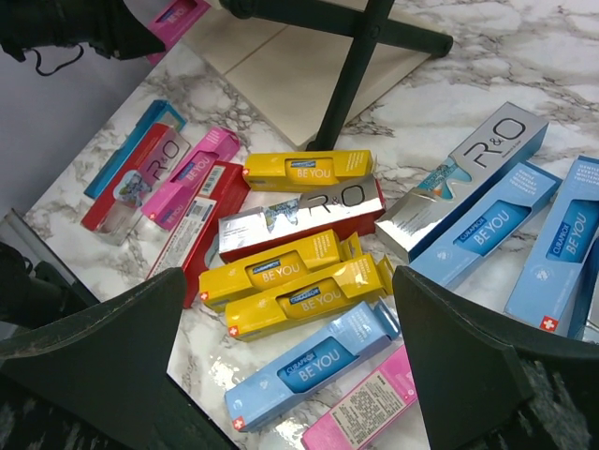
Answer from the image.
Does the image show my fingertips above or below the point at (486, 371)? above
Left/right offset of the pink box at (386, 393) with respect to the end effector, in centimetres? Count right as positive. 7.4
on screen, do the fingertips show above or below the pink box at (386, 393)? above
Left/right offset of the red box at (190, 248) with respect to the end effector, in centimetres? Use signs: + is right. -12.2
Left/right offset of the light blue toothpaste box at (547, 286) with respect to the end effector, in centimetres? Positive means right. 20.1
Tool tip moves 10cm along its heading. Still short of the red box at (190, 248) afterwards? yes
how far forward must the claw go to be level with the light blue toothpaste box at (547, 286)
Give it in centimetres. 6.7
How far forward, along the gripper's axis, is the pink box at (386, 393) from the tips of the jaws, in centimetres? 0.6
